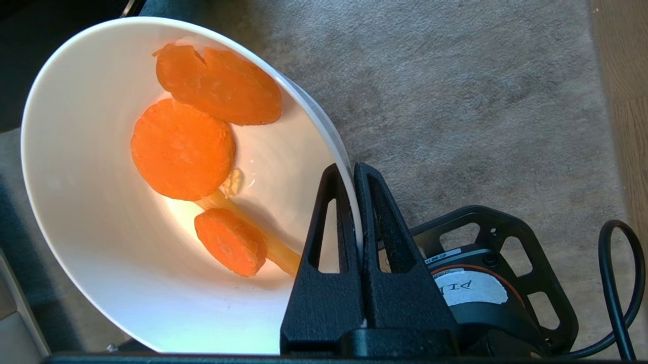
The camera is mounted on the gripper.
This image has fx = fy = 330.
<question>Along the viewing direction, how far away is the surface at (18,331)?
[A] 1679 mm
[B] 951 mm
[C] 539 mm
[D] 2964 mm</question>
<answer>B</answer>
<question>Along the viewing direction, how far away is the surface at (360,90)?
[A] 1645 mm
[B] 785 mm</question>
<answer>B</answer>
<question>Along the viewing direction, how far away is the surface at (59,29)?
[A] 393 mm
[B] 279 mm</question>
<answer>A</answer>
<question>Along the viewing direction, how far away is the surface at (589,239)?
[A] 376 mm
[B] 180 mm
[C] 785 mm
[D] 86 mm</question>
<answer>C</answer>
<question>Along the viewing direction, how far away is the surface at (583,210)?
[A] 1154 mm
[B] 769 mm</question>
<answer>B</answer>
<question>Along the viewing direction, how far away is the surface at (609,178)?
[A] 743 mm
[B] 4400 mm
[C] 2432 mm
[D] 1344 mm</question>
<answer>A</answer>
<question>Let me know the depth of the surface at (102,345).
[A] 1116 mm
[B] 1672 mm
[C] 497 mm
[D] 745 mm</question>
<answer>A</answer>
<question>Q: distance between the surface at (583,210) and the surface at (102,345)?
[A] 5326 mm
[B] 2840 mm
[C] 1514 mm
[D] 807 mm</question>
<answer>C</answer>
